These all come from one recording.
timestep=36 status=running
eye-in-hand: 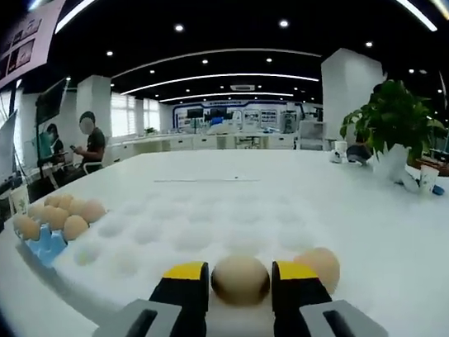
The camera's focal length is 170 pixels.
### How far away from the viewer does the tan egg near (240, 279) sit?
Approx. 8.6 cm

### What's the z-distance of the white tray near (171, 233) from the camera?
Approx. 17.4 cm

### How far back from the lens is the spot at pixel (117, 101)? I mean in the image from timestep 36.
Approx. 483.3 cm

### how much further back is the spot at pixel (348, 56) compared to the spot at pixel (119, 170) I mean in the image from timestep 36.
Approx. 150.6 cm

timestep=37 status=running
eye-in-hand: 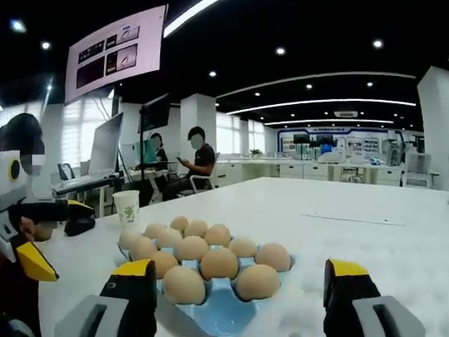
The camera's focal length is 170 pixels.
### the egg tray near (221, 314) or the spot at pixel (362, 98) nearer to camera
The egg tray near (221, 314)

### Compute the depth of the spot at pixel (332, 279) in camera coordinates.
Approx. 6.4 cm

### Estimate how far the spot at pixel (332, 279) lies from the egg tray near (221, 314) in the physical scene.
Approx. 10.6 cm

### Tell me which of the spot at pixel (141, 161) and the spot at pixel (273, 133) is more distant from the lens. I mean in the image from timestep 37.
The spot at pixel (273, 133)

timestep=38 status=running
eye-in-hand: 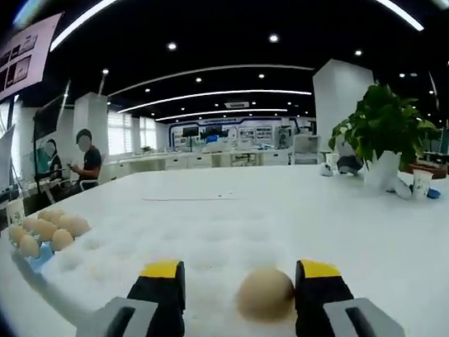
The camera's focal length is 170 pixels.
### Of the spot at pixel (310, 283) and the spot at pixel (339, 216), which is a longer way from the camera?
The spot at pixel (339, 216)

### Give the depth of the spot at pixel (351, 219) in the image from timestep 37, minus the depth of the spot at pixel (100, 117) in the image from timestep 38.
-328.4 cm

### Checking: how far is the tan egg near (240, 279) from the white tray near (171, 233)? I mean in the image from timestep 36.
Approx. 11.1 cm

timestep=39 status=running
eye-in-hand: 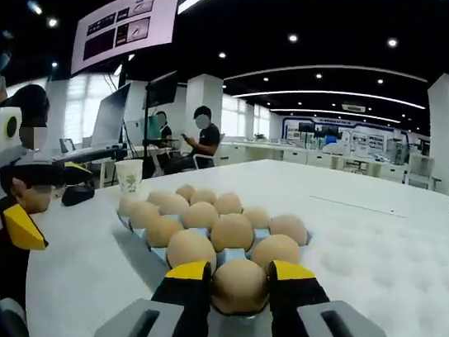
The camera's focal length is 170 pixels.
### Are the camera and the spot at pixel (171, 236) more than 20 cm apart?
No

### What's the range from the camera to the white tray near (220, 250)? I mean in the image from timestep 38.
Approx. 17.3 cm

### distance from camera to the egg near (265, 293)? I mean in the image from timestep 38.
Approx. 8.3 cm

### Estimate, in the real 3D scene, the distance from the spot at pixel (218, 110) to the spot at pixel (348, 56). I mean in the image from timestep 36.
Approx. 401.9 cm

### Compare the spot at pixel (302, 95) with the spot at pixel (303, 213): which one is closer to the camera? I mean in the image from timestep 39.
The spot at pixel (303, 213)

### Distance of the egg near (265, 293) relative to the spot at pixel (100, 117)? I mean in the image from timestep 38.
Approx. 507.7 cm

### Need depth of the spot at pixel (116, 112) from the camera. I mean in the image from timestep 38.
Approx. 497.6 cm

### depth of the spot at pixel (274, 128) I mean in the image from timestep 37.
Approx. 613.1 cm

